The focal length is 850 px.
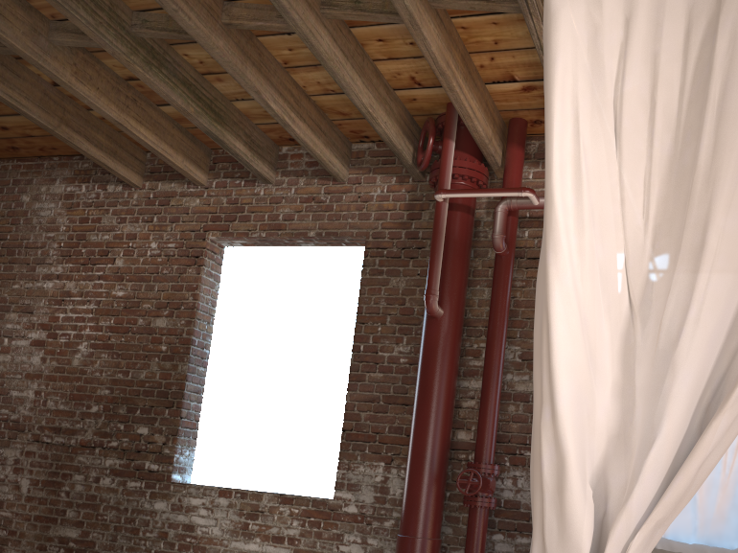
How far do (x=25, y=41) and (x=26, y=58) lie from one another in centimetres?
11

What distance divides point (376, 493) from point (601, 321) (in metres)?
4.02

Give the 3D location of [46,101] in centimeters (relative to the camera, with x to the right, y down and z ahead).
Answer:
(-212, -114, 606)

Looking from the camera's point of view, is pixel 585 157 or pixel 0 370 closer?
pixel 585 157

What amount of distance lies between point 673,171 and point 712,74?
188 millimetres

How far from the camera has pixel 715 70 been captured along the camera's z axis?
161cm

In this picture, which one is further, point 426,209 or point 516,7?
point 426,209

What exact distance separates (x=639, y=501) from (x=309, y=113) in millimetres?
4506

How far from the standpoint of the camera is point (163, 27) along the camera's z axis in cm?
502

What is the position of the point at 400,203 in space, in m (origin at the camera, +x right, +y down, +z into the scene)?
(0.22, -0.49, 5.91)

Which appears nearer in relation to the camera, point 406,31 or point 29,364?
point 406,31

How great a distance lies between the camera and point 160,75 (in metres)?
5.27

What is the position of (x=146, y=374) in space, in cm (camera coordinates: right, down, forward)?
(-163, 73, 639)

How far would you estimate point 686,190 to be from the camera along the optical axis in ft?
5.26

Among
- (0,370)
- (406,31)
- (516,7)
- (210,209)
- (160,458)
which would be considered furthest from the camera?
(0,370)

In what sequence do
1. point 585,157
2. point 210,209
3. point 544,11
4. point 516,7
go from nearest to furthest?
point 585,157 < point 544,11 < point 516,7 < point 210,209

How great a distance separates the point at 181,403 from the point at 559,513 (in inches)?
198

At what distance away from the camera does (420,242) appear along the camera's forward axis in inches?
227

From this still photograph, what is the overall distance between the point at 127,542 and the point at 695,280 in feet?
17.9

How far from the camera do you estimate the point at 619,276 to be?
1.65 meters

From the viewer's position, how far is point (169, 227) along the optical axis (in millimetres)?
6677

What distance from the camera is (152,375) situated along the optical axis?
6.38 meters

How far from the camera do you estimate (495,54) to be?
4.83 meters
